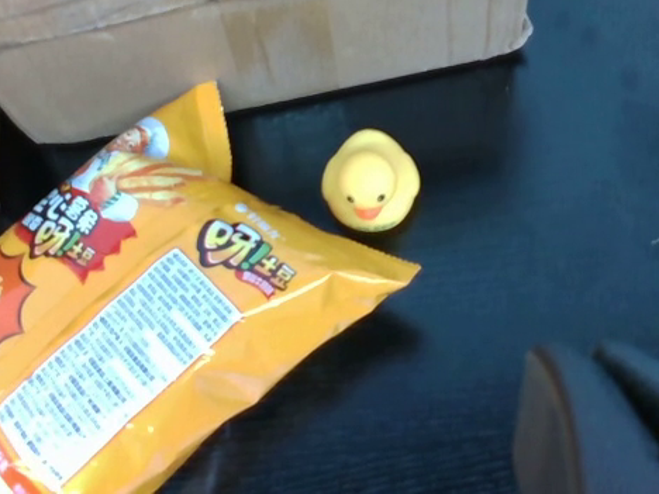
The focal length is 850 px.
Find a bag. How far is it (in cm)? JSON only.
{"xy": [93, 353], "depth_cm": 35.1}
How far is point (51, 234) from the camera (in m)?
0.39
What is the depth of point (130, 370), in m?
0.34
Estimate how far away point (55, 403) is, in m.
0.34
